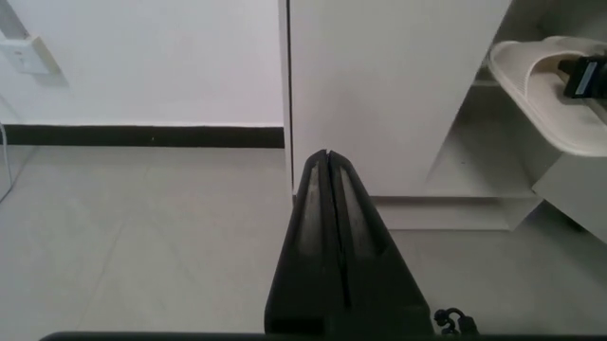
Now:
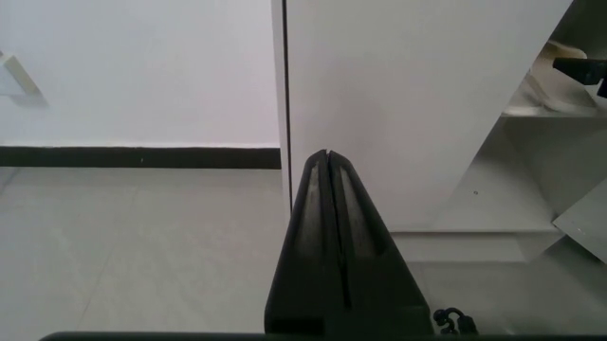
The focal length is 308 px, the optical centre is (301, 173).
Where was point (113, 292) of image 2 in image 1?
[129, 255]
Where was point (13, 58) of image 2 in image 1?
[38, 39]
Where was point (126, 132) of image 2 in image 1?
[139, 111]
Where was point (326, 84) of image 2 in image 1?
[326, 48]
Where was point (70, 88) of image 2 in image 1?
[89, 68]
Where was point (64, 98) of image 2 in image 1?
[83, 78]
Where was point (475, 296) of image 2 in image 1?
[462, 259]
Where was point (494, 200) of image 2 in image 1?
[478, 169]
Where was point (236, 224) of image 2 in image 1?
[242, 196]
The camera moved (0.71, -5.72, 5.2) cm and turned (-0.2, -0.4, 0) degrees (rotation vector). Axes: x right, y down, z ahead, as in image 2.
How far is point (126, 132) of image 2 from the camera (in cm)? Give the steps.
Match in image 1: (139, 111)
Lens distortion: small
With the camera's turn undone = (139, 111) rotated by (0.2, 0.4, 0) degrees = (142, 110)
Shift in y = 110 - 132 = -22 px
Pixels from centre = 110 - 173 = -63 px
Depth = (focal length * move down - pixels from centre * move ahead) / shift = (308 * (-5.72) - (-63) * 5.2) / (-22) = (-1761.76 - (-327.6)) / (-22) = -1434.16 / (-22) = 65.2 cm
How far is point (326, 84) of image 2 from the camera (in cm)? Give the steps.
Match in image 1: (326, 48)
Lens distortion: small
With the camera's turn undone = (326, 48) rotated by (0.2, 0.4, 0) degrees = (328, 47)
Shift in y = 47 - 84 = -37 px
Pixels from centre = 47 - 173 = -126 px
Depth = (focal length * move down - pixels from centre * move ahead) / shift = (308 * (-5.72) - (-126) * 5.2) / (-37) = (-1761.76 - (-655.2)) / (-37) = -1106.56 / (-37) = 29.9 cm
